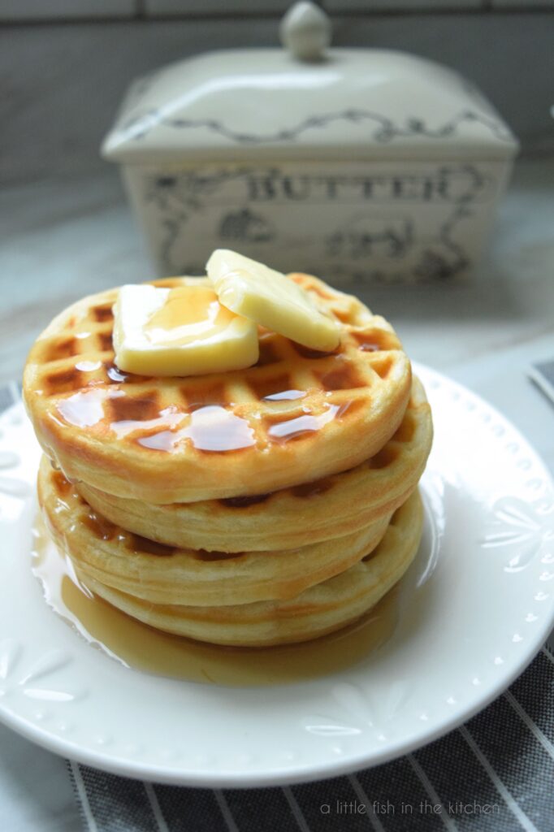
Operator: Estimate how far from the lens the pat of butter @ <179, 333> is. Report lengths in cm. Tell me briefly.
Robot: 35.2 cm.
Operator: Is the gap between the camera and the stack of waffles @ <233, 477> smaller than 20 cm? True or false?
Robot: false
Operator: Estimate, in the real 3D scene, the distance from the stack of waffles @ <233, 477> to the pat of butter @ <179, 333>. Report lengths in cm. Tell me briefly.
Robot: 4.9 cm
